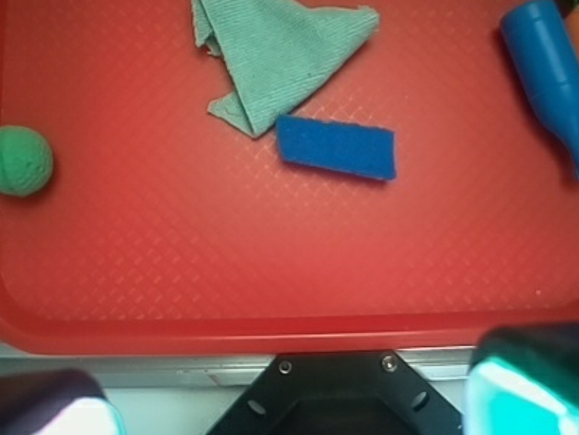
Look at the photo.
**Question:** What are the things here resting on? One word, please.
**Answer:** Tray

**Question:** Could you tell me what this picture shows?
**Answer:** A red tray holds a folded green cloth, a blue rectangular block, a green ball and a blue bottle-shaped object, with parts of a gripper visible along the bottom edge.

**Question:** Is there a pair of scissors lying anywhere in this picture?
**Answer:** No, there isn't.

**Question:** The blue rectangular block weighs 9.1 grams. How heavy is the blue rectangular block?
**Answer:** 9.1 grams

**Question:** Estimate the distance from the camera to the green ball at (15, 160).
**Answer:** approximately 269 mm

